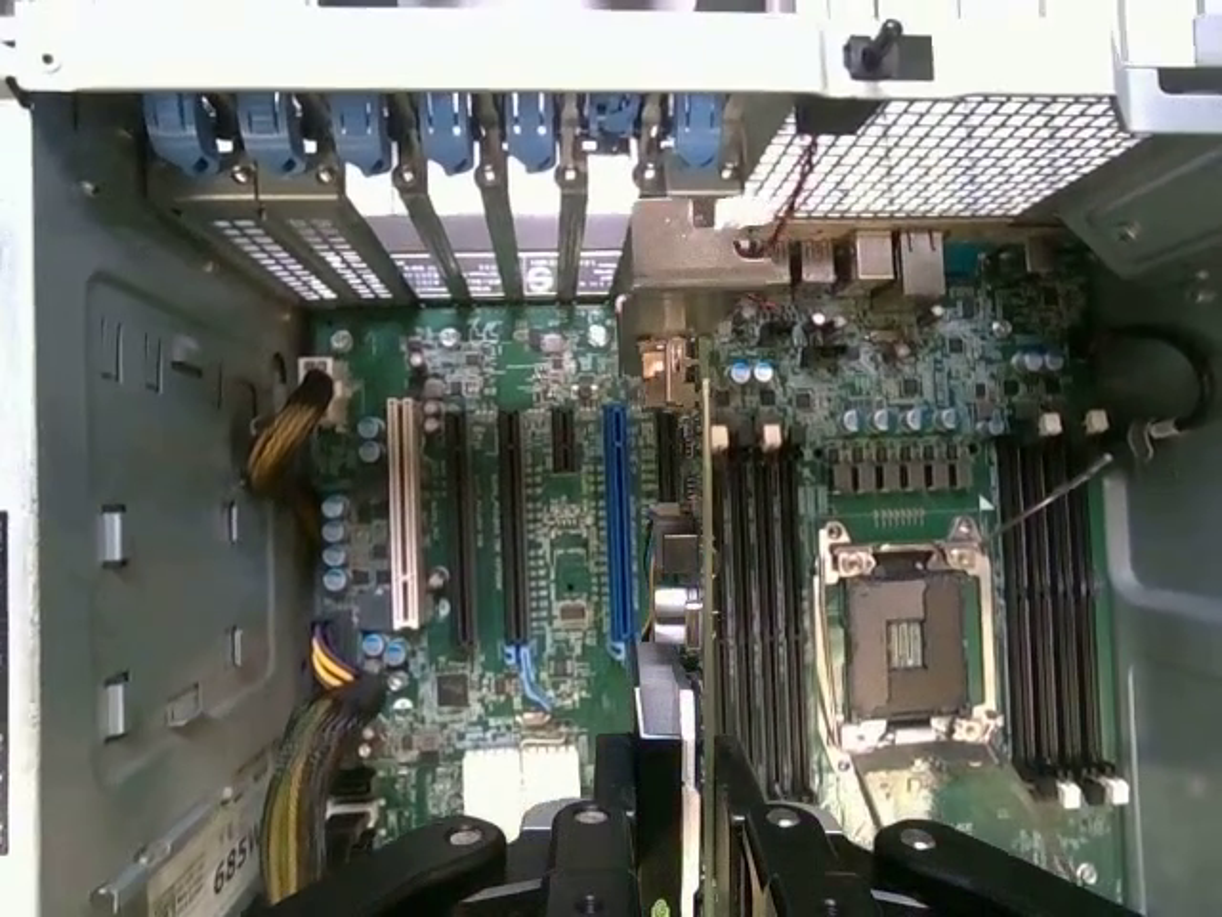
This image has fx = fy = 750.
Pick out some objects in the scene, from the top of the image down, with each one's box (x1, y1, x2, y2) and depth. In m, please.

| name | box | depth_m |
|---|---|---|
| blue plastic latch | [237, 92, 307, 176] | 0.171 |
| blue plastic latch | [418, 92, 474, 176] | 0.174 |
| blue plastic latch | [506, 92, 556, 174] | 0.176 |
| blue plastic latch | [143, 94, 220, 176] | 0.170 |
| blue plastic latch | [328, 94, 391, 176] | 0.173 |
| blue plastic latch | [672, 94, 724, 170] | 0.178 |
| blue plastic latch | [586, 94, 642, 143] | 0.181 |
| yellow black cable bundle | [246, 369, 334, 495] | 0.224 |
| white expansion slot | [386, 399, 426, 630] | 0.281 |
| blue expansion slot | [603, 405, 636, 661] | 0.293 |
| black expansion slot | [550, 407, 579, 474] | 0.290 |
| black memory slot | [498, 411, 529, 646] | 0.287 |
| black memory slot | [653, 411, 682, 502] | 0.292 |
| black memory slot | [445, 413, 477, 650] | 0.290 |
| black expansion slot | [997, 437, 1113, 799] | 0.310 |
| black memory slot | [1043, 439, 1085, 768] | 0.309 |
| black memory slot | [779, 451, 811, 800] | 0.300 |
| black memory slot | [752, 451, 789, 797] | 0.299 |
| yellow black cable bundle | [260, 674, 386, 904] | 0.213 |

